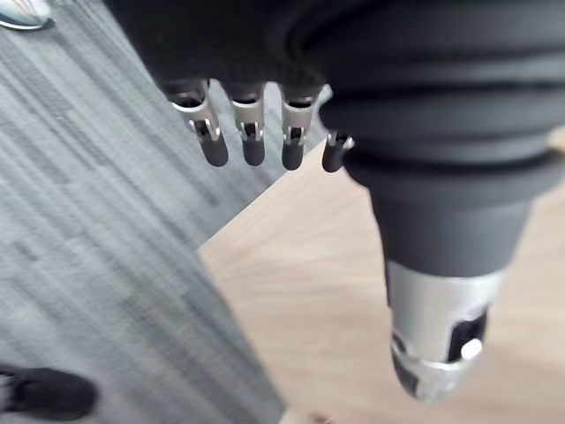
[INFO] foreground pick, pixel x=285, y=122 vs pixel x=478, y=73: pixel x=478, y=73
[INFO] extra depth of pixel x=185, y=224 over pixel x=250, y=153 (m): 0.44
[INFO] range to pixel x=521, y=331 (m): 0.18
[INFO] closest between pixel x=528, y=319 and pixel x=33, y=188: pixel x=528, y=319
